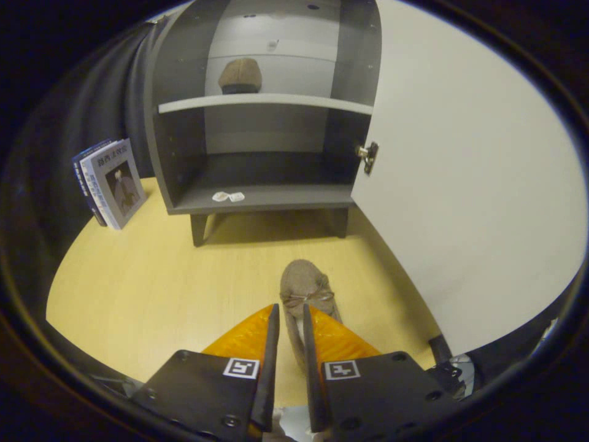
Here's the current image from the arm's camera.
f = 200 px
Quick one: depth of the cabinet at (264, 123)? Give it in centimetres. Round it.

52 centimetres.

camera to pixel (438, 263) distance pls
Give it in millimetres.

Pixel (438, 263) sits about 186 millimetres away.

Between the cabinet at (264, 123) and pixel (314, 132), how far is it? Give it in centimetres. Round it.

Approximately 15 centimetres.

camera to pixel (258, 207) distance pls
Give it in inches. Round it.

Roughly 14 inches from the viewpoint.

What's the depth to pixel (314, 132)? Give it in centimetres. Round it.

Its depth is about 56 centimetres.

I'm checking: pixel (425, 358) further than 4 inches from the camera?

Yes

